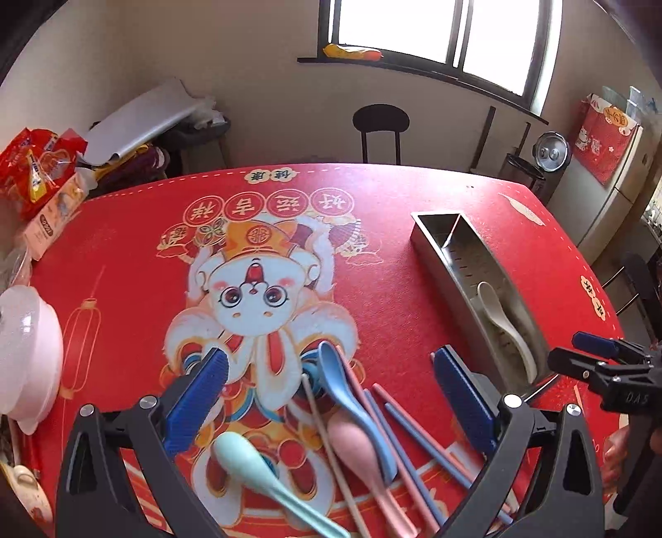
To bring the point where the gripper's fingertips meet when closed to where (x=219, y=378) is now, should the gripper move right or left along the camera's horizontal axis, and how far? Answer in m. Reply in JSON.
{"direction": "left", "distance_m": 0.048}

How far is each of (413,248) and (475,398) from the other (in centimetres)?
29.5

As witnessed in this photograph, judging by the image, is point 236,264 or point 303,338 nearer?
point 303,338

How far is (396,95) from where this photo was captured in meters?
0.936

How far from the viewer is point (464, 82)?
864 mm

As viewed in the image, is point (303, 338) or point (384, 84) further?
point (384, 84)

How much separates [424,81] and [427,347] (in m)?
1.214

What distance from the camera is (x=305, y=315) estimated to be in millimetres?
273

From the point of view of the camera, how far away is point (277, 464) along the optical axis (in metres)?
0.174

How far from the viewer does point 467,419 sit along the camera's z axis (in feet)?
0.241

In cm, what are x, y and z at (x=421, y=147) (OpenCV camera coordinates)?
(48.9, -67.6, 116.5)

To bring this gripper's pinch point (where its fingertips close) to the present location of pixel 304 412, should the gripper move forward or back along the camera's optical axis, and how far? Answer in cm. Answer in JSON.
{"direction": "forward", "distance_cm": 7.8}

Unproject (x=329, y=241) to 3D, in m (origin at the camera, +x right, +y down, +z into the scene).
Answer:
(0.000, -0.046, 0.346)

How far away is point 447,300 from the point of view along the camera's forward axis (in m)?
0.289

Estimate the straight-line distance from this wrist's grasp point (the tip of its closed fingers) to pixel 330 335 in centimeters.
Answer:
13.2

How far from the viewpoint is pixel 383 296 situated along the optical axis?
0.964ft

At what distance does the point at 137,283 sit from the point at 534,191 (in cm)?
155.8

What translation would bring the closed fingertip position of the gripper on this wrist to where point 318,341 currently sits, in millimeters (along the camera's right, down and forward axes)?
(-11, 32, 125)

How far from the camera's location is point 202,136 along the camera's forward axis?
2.451 ft

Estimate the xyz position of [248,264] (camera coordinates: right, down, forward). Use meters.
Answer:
(-0.102, -0.014, 0.313)

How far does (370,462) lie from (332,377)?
0.276ft

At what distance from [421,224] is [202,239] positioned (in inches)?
12.13

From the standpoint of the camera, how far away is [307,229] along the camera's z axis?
0.360m

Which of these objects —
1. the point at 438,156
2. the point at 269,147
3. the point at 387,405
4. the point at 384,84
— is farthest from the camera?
the point at 438,156

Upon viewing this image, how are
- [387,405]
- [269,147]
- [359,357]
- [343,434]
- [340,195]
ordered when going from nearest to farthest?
[343,434], [387,405], [359,357], [340,195], [269,147]

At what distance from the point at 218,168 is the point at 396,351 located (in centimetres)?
115.2

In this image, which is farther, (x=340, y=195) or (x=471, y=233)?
(x=340, y=195)
